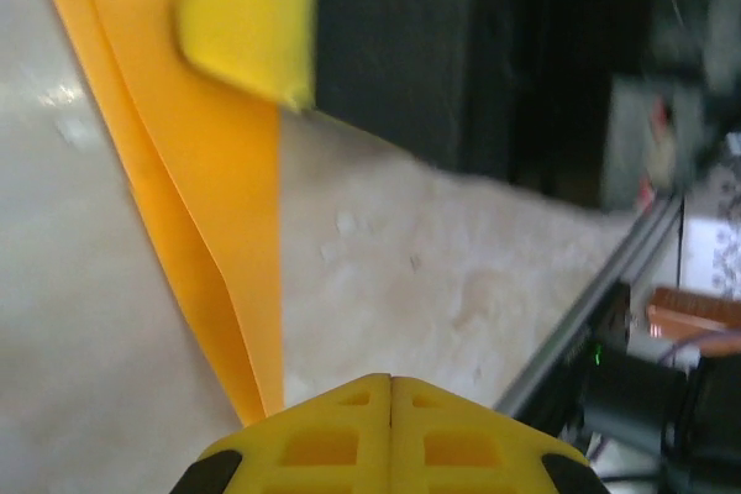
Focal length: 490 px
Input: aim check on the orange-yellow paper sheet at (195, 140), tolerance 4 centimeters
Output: no
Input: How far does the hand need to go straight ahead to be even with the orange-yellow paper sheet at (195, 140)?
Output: 49 millimeters
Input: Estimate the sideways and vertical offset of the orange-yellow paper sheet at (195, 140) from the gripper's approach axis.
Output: left: 49 millimeters, then up: 38 millimeters
